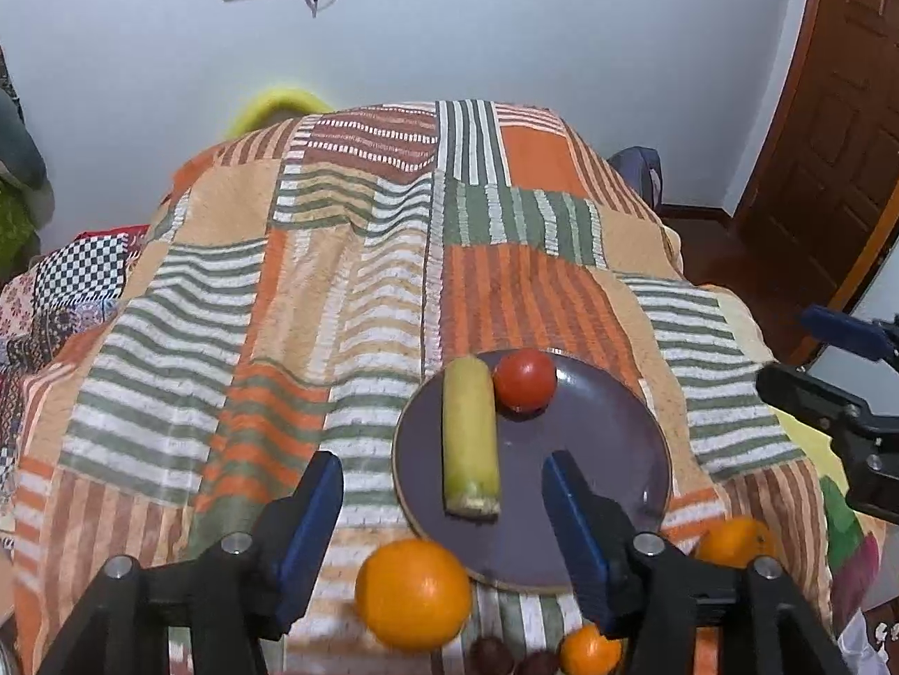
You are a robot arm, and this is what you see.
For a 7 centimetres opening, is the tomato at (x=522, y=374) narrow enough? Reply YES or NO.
YES

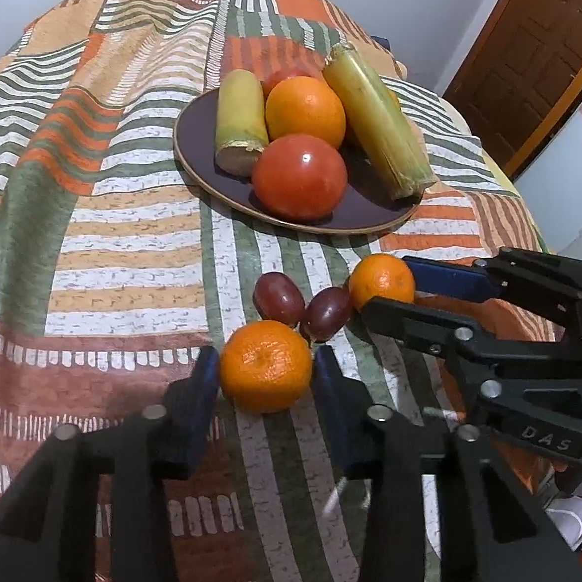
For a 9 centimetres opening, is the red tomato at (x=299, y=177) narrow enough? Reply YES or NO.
YES

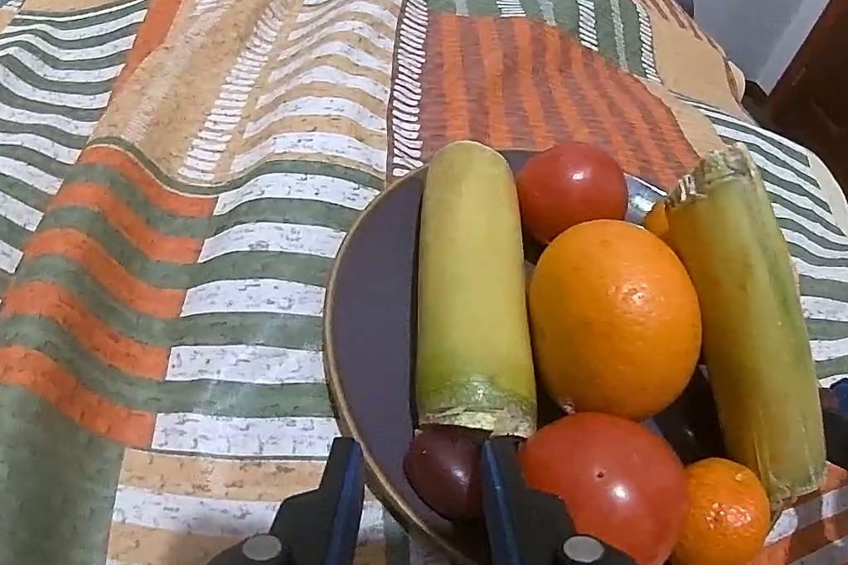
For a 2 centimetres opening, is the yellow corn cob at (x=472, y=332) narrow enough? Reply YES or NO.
NO

